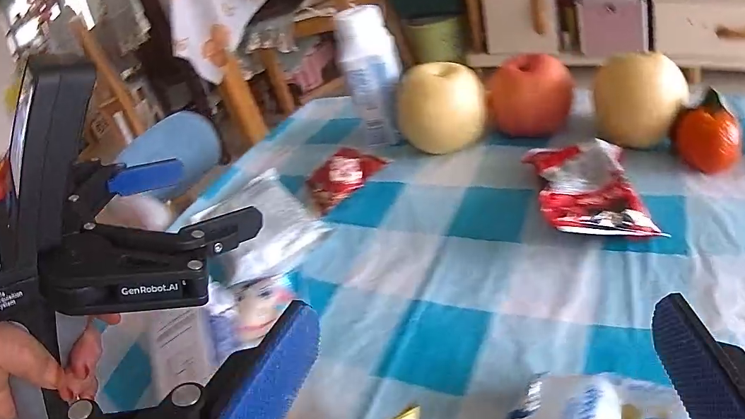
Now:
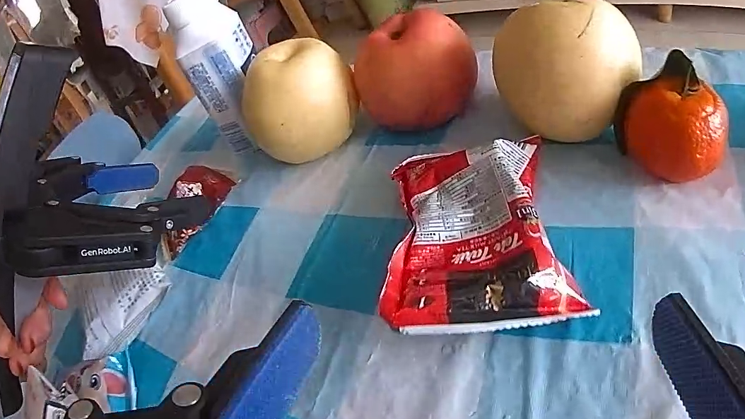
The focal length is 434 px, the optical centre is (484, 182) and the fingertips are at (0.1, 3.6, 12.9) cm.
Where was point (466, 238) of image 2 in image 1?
[585, 192]
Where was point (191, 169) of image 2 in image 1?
[344, 150]
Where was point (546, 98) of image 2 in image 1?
[627, 116]
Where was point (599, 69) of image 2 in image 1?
[662, 99]
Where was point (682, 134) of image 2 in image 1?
[713, 139]
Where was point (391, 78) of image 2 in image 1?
[519, 97]
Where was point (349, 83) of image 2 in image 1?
[486, 98]
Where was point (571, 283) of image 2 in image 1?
[649, 219]
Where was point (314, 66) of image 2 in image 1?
[463, 82]
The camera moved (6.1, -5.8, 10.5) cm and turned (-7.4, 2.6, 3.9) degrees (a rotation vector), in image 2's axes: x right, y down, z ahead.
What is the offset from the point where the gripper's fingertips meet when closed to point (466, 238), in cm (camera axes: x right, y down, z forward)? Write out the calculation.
Match in image 1: (585, 192)
Lens distortion: small
With the camera's turn undone = (585, 192) rotated by (7.4, -2.6, -3.9) degrees = (564, 130)
Shift in y = 130 - 238 = -108 px
Pixels from centre = 130 - 182 = -52 px
Depth = (focal length · move down - pixels from centre · move ahead) / shift = (434 · (-5.8) - (-52) · 10.5) / (-108) = (-2517.2 - (-546)) / (-108) = -1971.2 / (-108) = 18.3 cm
Right of the camera = (x - centre x) · depth / focal length = (466 - 484) · 18.3 / 434 = -0.8 cm
Down from the camera = (y - centre y) · depth / focal length = (238 - 182) · 18.3 / 434 = 2.4 cm
From the fingertips = (right, down, depth) - fingertips = (-0.8, 2.4, 18.3) - (0.1, 3.6, 12.9) = (-0.9, -1.2, 5.4) cm
If I closed now, would that point be between the fingertips? no
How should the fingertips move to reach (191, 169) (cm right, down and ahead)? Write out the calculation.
Match in image 1: (344, 150)
Lens distortion: too large to triangulate
Estimated depth ≈ 25.2 cm
Right of the camera ≈ -20.4 cm
Down from the camera ≈ -0.9 cm
From the fingertips = (right, down, depth) - fingertips = (-20.4, -0.9, 25.2) - (0.1, 3.6, 12.9) = (-20.5, -4.5, 12.3) cm
If I closed now, would that point be between the fingertips? no
